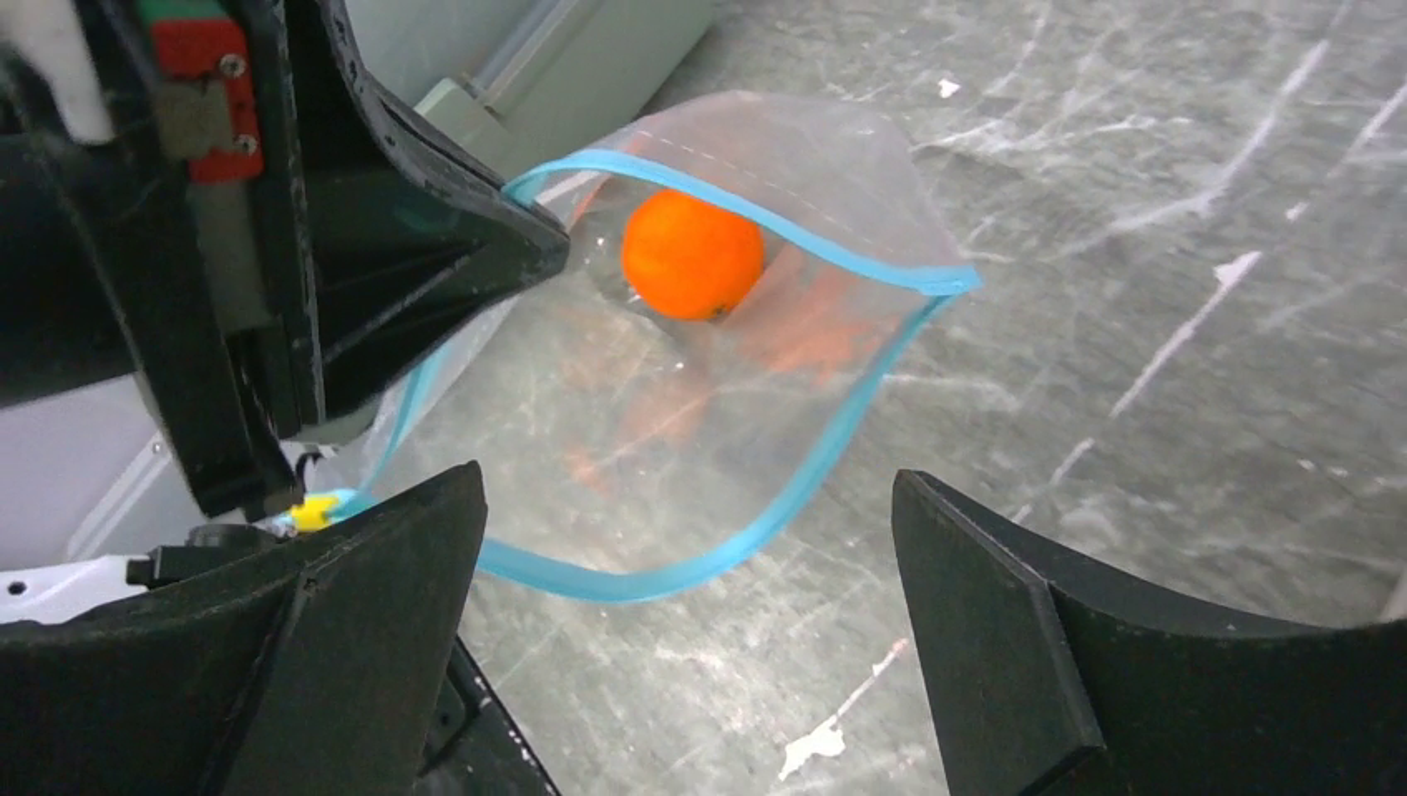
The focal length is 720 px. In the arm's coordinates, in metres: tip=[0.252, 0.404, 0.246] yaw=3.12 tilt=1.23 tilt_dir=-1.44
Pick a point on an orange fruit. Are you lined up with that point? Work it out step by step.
Orange fruit: pixel (691, 252)
Spot straight below the gripper: (891, 576)
Offset right in the picture: about -0.076 m
Offset up in the picture: about 0.157 m
Picture right, in the arm's axes = (cos(yaw), sin(yaw)) = (cos(3.12), sin(3.12)) = (-1.000, 0.022)
Picture up, in the arm's axes = (-sin(yaw), cos(yaw)) = (-0.022, -1.000)
Move = offset right * picture right + offset up * picture up = -0.076 * (-1.000, 0.022) + 0.157 * (-0.022, -1.000) = (0.073, -0.159) m
Target = tip + move = (0.252, 0.404) + (0.073, -0.159) = (0.325, 0.245) m
Distance to move = sqrt(0.073^2 + (-0.159)^2) = 0.175 m
Lined up (within 0.02 m)? 0.175 >= 0.02, so no
